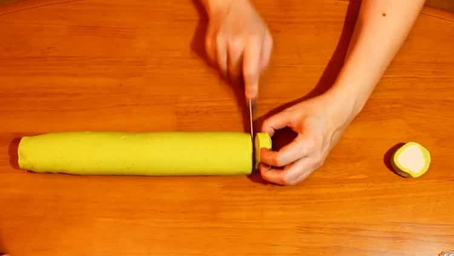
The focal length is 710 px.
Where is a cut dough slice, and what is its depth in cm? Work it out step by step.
Position in the image: (411, 160)
Opposite edges: (392, 164), (430, 156)
Size in pixels = √((430 − 392)² + (164 − 156)²) = 39 px
Physical size ≈ 5.9 cm
Depth = focal length × physical size ÷ size in pixels = 710 × 5.9 ÷ 39 = 107.4 cm
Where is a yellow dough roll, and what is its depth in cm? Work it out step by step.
Position in the image: (138, 153)
Opposite edges: (18, 153), (250, 153)
Size in pixels = 250 − 18 = 232 px
Physical size ≈ 35.7 cm
Depth = focal length × physical size ÷ size in pixels = 710 × 35.7 ÷ 232 = 109.3 cm
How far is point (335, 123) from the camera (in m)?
1.099
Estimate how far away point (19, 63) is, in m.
1.181
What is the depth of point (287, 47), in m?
1.183
